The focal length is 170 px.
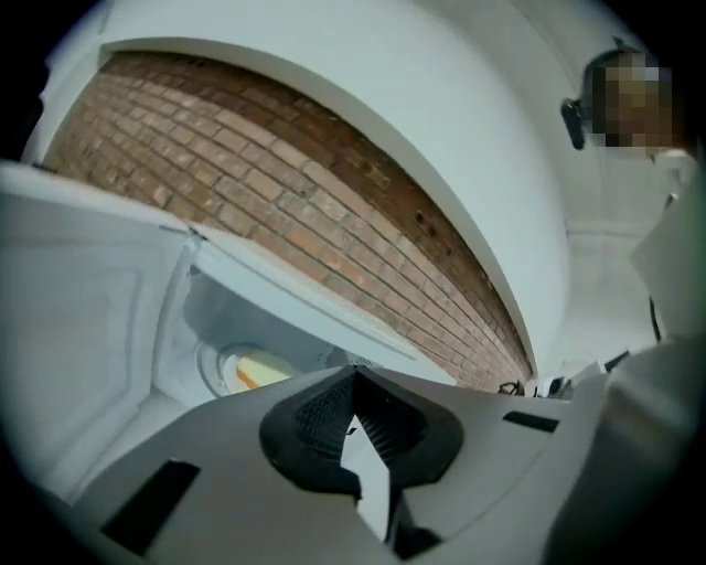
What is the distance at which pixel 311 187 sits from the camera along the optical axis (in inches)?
16.46

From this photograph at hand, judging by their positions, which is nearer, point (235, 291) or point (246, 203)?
point (235, 291)

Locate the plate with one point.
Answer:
(256, 370)

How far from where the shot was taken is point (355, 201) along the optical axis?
1.511 ft

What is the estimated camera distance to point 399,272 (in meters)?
0.543

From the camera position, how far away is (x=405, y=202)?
506mm

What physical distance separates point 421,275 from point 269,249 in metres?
0.500

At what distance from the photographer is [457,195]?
0.400 metres

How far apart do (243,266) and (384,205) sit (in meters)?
0.456

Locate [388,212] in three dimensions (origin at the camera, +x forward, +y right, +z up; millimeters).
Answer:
(497, 114, 224)

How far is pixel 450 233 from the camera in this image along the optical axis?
0.582 meters

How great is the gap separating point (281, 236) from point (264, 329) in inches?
9.75

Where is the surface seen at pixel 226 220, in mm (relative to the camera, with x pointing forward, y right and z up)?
(367, -335, 168)

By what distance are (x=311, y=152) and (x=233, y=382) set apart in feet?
1.879

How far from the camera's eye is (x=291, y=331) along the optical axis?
1.378ft

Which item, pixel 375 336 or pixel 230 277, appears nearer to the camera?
pixel 230 277

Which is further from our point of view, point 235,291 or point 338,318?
point 338,318

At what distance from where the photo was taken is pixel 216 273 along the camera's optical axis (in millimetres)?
144
